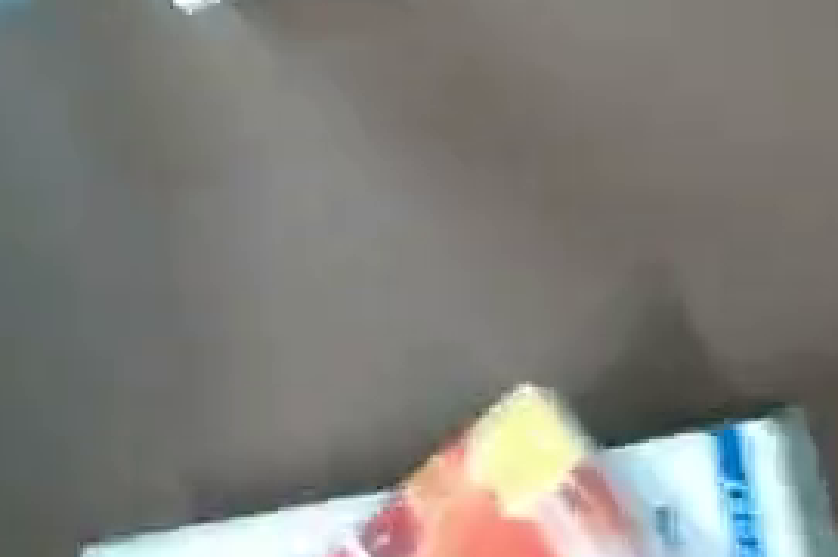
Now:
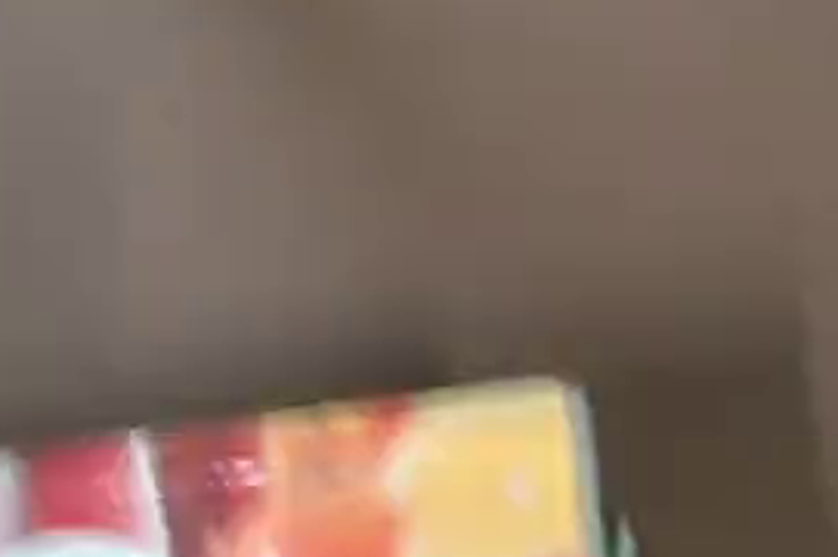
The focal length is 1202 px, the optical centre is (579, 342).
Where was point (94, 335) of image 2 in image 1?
[420, 378]
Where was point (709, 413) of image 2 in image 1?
[820, 327]
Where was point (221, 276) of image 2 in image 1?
[491, 322]
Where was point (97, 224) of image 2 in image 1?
[403, 309]
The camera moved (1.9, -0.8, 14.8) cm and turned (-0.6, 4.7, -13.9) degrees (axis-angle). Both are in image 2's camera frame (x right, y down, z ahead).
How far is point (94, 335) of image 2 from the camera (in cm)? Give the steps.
Match in image 1: (420, 378)
Lens distortion: small
Corrected for the turn = (420, 378) rotated by (0.6, -4.7, 13.9) degrees = (317, 314)
Parallax in x = 317 − 94 = 223 px
Pixels from centre = 317 − 579 = -262 px
Depth = (focal length × move right − pixels from centre × move ahead) / parallax = (1202 × 1.9 − (-262) × 14.8) / 223 = (2283.8 − (-3877.6)) / 223 = 6161.4 / 223 = 27.6 cm
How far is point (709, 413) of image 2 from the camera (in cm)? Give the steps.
Match in image 1: (820, 327)
Lens distortion: small
Corrected for the turn = (820, 327) rotated by (0.6, -4.7, 13.9) degrees = (718, 361)
Parallax in y = 361 − 413 = -52 px
Pixels from centre = 361 − 342 = 19 px
Depth = (focal length × move down − pixels from centre × move ahead) / parallax = (1202 × (-0.8) − 19 × 14.8) / (-52) = (-961.6 − 281.2) / (-52) = -1242.8 / (-52) = 23.9 cm
